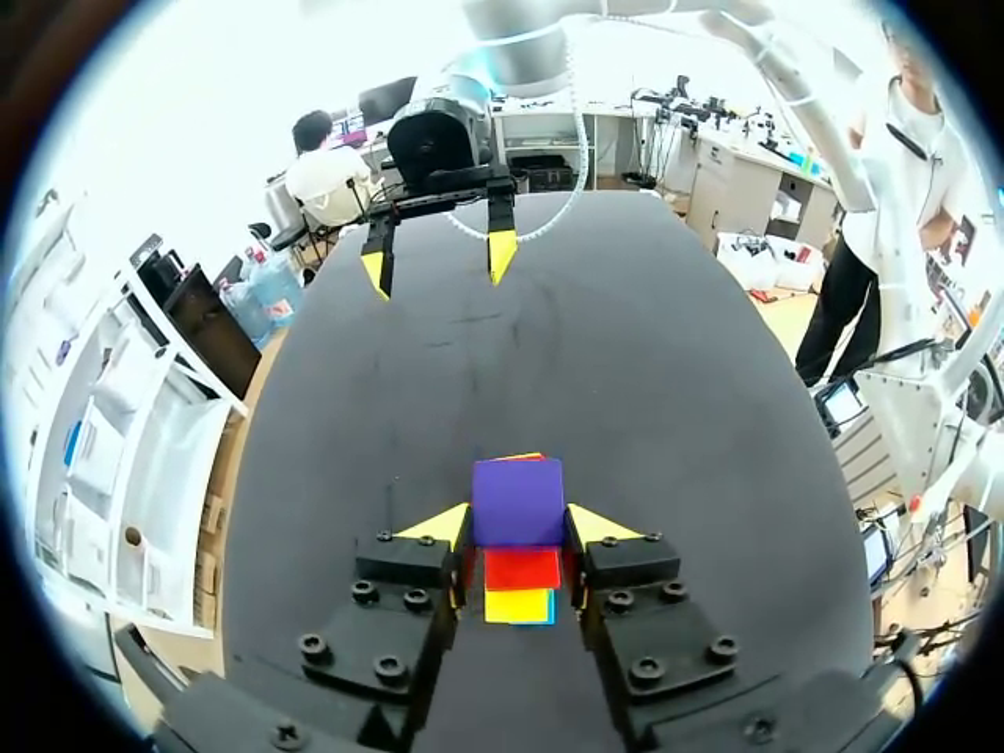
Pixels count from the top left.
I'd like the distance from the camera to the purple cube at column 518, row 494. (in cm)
10.5 centimetres.

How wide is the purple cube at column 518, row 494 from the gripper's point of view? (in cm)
3.1 centimetres.

